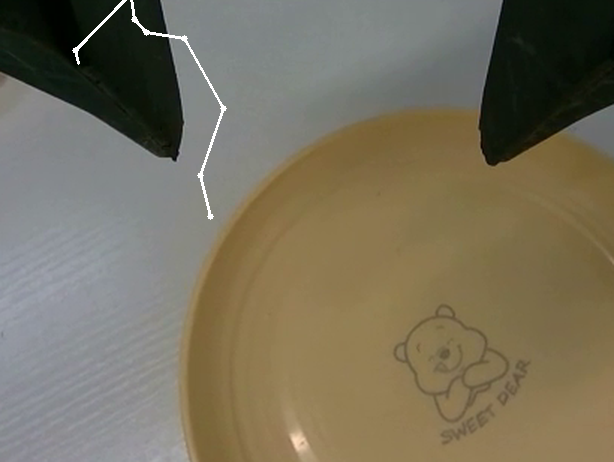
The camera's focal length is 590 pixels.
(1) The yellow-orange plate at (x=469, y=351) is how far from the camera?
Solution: 22.7 cm
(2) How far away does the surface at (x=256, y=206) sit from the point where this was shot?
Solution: 23.4 cm
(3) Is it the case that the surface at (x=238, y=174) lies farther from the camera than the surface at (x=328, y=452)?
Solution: yep
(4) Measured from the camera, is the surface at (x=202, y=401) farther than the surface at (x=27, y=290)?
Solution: nope
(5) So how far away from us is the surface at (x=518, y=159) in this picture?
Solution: 23.9 cm
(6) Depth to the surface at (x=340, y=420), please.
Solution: 22.3 cm
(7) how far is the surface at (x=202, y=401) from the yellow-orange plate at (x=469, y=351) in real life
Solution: 10.2 cm
